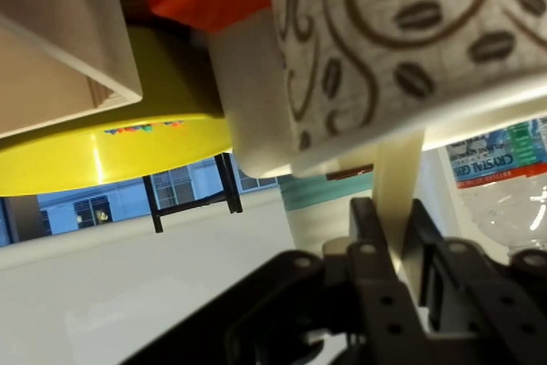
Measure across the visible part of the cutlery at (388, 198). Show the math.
Physical size ≈ 1.2 cm
Edges: (372, 196), (412, 201)
Apparent size = √((412 − 372)² + (201 − 196)²) = 40 px
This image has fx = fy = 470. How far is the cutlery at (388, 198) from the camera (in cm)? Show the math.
Depth = focal length × physical size ÷ apparent size = 470 × 1.2 ÷ 40 = 14.1 cm
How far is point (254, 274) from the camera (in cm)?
11.5
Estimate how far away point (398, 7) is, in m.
0.089
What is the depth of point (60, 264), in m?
0.815
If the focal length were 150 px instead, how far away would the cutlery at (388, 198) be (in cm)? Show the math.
Depth = focal length × physical size ÷ apparent size = 150 × 1.2 ÷ 40 = 4.5 cm
